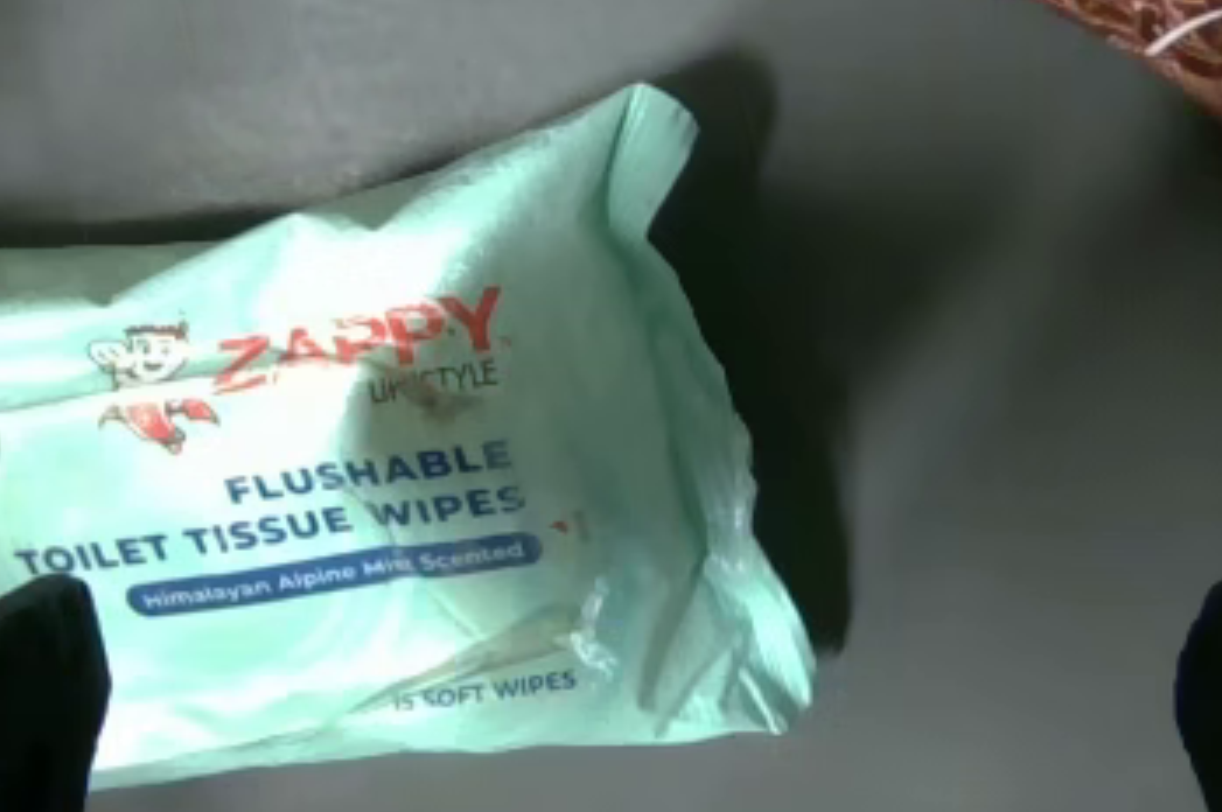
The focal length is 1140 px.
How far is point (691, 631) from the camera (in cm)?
13.5
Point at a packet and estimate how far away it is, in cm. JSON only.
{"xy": [362, 435], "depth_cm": 12.3}
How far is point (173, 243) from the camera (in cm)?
13.8
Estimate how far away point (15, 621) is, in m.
0.086
